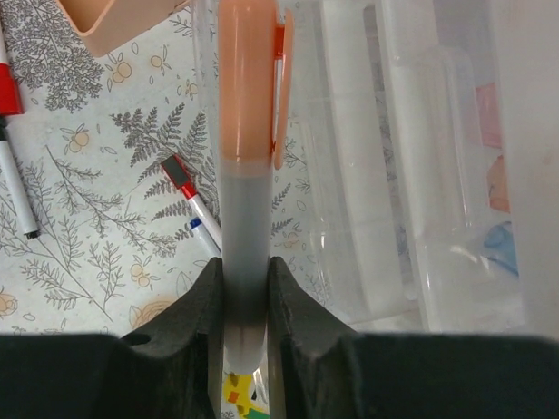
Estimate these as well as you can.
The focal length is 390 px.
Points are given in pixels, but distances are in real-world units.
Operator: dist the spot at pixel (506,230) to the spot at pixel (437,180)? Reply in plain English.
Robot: Straight-line distance, the spot at pixel (506,230) to the spot at pixel (437,180): 3.9 centimetres.
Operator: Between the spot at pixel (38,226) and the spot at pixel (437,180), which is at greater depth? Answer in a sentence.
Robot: Of the spot at pixel (38,226) and the spot at pixel (437,180), the camera is farther from the spot at pixel (38,226).
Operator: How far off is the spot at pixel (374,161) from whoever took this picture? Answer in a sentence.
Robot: Looking through the camera, the spot at pixel (374,161) is about 25.5 centimetres away.
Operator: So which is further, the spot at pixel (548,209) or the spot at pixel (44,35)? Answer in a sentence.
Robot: Looking at the spot at pixel (548,209) and the spot at pixel (44,35), the one further back is the spot at pixel (44,35).
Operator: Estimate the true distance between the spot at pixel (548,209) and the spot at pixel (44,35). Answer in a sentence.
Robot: The direct distance between the spot at pixel (548,209) and the spot at pixel (44,35) works out to 31.3 centimetres.
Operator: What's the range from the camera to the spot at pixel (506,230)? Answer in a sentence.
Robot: From the viewpoint of this photo, the spot at pixel (506,230) is 18.9 centimetres away.
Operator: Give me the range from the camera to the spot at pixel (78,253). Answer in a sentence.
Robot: The scene depth at the spot at pixel (78,253) is 28.0 centimetres.
